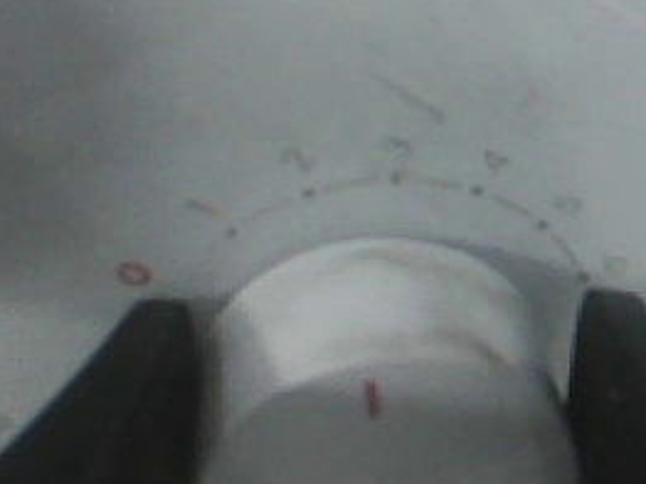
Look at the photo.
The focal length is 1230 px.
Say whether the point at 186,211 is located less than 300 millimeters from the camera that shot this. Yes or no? Yes.
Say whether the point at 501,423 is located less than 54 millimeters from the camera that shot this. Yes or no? No.
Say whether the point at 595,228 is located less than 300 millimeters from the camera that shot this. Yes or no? Yes.
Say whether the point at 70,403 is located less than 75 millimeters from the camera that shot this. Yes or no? No.
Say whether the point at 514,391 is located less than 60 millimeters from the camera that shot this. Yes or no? No.
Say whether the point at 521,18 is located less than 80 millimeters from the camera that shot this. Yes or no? No.
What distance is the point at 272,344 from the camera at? 108 millimeters.
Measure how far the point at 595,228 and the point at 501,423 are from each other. 22 millimeters.
